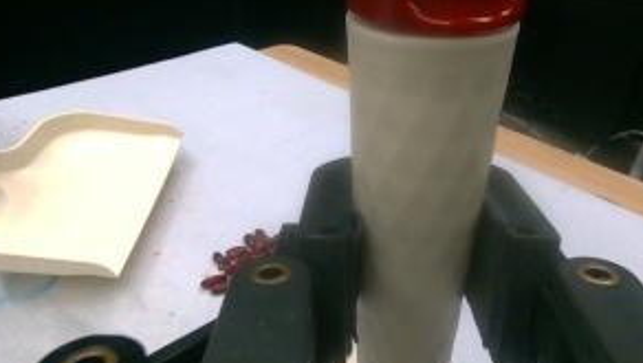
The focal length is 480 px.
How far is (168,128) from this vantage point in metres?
0.43

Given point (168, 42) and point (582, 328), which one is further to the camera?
point (168, 42)

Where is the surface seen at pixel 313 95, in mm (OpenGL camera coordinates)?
(-8, 103, -580)

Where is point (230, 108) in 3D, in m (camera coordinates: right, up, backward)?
(-0.100, 0.081, -0.548)

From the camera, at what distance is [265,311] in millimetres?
64

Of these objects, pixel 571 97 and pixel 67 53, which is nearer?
pixel 67 53

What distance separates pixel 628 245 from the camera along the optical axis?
1.179ft

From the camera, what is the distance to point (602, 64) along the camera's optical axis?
1630 mm

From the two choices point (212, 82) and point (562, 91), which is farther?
point (562, 91)

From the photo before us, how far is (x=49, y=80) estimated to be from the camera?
1.19m

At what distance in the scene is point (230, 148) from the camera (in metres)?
0.48

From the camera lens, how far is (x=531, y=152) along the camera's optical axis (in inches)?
20.12

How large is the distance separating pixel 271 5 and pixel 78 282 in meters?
1.43

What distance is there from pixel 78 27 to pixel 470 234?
1313mm

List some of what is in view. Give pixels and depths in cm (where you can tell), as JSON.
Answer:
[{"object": "brush", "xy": [432, 207], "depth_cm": 7.7}, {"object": "beans", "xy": [238, 256]}]

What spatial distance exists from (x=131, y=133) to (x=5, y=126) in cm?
16.2

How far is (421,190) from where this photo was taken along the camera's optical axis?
7.6 centimetres

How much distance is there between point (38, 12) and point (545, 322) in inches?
51.10
